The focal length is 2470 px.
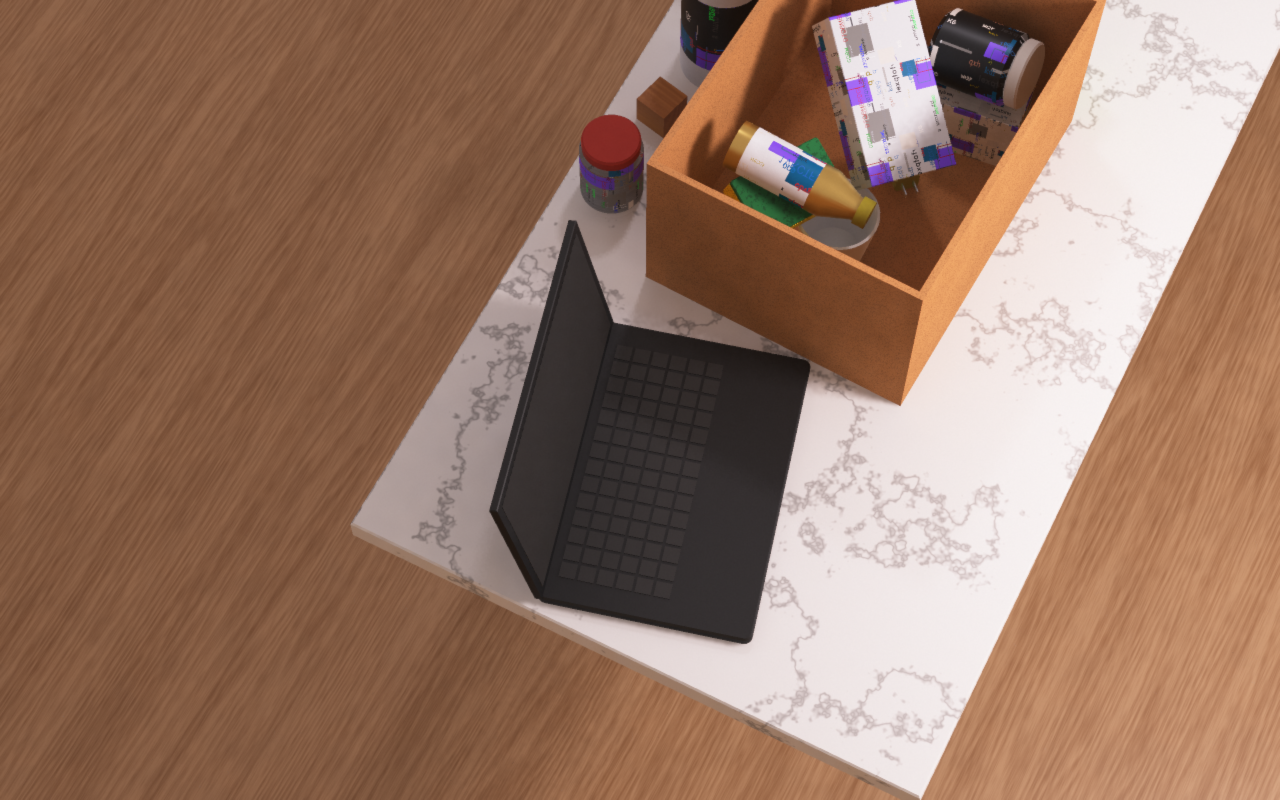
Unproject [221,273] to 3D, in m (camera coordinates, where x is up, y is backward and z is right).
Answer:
(0.169, -3.294, -0.559)

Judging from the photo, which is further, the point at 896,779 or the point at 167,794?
the point at 167,794

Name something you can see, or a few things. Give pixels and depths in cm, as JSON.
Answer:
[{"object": "box", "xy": [883, 93], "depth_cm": 247.6}, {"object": "laptop", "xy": [645, 465], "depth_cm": 246.5}]

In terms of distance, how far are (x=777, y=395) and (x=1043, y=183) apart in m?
0.39

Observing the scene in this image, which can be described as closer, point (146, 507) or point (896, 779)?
point (896, 779)

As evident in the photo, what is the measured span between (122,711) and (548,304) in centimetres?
99.2

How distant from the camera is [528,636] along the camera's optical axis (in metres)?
3.06

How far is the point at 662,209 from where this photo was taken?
2.44 meters

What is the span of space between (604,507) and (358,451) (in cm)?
80.2

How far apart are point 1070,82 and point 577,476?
0.64m

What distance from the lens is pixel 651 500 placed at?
8.030ft

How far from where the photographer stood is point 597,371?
2.50m

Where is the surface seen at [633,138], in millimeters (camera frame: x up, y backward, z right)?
(269, -2539, -7)

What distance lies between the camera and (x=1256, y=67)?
269.9cm

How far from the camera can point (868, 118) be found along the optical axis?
2473mm

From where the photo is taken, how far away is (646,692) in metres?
3.03

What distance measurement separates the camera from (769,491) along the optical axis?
8.049 ft
